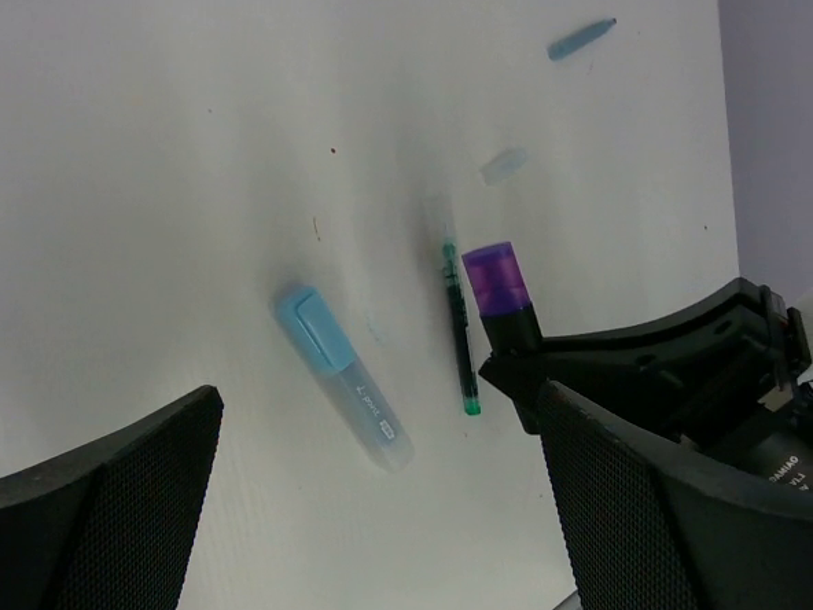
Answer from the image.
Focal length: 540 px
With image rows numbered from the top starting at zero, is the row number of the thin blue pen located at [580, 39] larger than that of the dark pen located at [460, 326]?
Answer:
No
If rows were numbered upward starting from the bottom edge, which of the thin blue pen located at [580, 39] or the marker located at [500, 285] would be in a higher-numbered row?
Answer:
The thin blue pen
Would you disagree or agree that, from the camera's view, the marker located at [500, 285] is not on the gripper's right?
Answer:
Disagree
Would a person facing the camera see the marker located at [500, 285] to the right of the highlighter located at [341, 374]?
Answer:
No
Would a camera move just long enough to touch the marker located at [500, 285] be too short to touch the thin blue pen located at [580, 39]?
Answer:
Yes
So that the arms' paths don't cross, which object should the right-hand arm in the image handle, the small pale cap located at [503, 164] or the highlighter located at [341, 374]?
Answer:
The small pale cap
